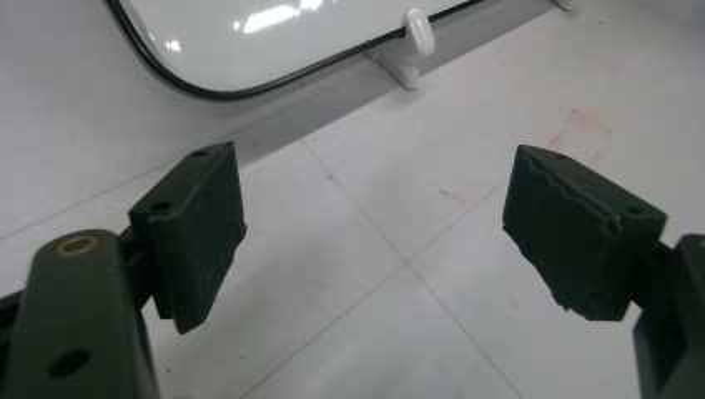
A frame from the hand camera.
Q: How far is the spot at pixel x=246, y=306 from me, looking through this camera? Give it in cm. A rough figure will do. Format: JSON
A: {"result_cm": 13}
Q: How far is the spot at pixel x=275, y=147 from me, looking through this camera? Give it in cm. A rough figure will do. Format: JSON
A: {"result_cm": 16}
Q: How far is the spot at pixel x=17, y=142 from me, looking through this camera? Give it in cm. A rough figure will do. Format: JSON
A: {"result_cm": 14}
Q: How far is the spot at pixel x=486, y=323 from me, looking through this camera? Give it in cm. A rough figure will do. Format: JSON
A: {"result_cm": 14}
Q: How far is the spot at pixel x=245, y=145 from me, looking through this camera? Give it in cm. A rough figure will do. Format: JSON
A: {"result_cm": 16}
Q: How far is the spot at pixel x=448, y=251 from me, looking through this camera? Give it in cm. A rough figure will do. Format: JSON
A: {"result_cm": 15}
